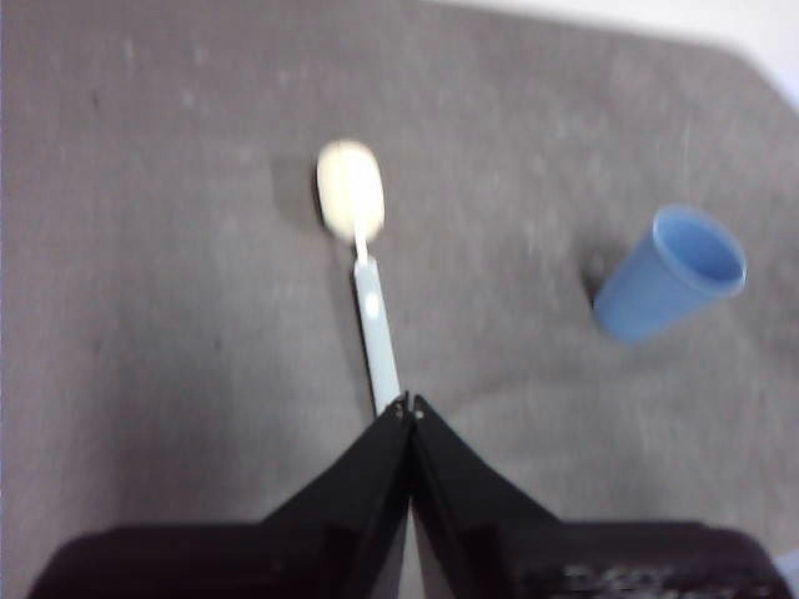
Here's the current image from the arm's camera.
Please find the distance between the cup brush at (371, 301) and the gripper's fingertips. In m, please.
=> 0.304 meters
